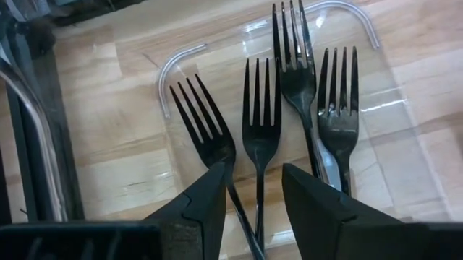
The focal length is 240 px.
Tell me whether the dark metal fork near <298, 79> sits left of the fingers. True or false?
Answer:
False
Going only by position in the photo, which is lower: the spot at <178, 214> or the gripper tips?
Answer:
The spot at <178, 214>
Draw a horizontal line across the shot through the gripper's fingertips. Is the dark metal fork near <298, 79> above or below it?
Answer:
Above
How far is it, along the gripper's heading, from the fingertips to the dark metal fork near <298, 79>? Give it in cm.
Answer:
4.9 cm
